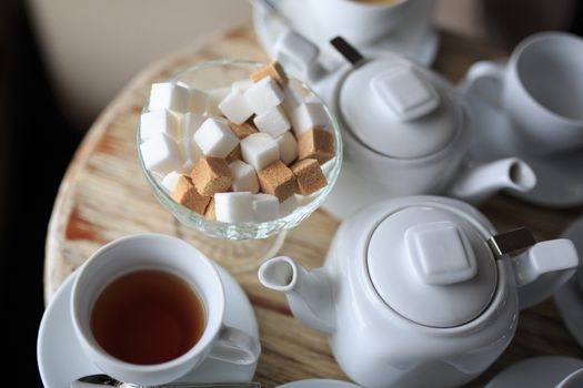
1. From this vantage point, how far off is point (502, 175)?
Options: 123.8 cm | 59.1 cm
59.1 cm
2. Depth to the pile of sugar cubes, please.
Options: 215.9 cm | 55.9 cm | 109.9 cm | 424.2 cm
55.9 cm
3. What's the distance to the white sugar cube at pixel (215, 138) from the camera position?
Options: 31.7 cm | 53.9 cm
53.9 cm
